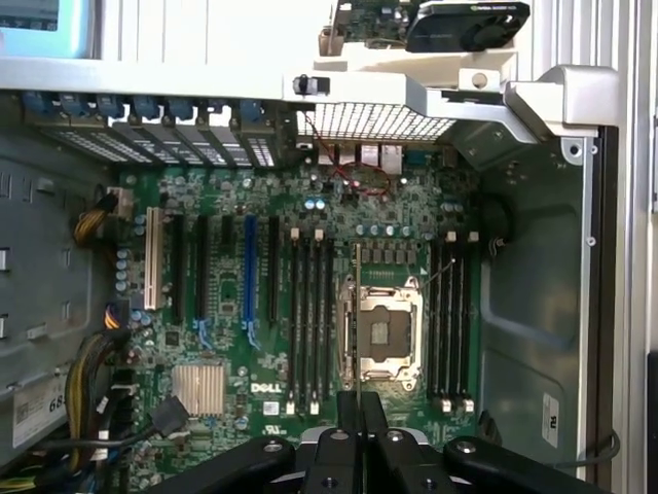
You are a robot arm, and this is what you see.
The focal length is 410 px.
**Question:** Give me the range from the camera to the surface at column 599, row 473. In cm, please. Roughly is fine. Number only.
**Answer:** 22

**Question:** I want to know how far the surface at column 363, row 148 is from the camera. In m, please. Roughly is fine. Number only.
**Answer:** 0.34

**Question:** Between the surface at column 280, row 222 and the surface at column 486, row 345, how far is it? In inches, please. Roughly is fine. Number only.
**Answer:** 8

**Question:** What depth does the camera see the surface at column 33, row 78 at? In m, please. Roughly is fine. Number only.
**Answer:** 0.20

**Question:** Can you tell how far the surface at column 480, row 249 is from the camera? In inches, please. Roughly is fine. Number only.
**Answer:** 14

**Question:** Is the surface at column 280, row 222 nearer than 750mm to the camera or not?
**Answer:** yes

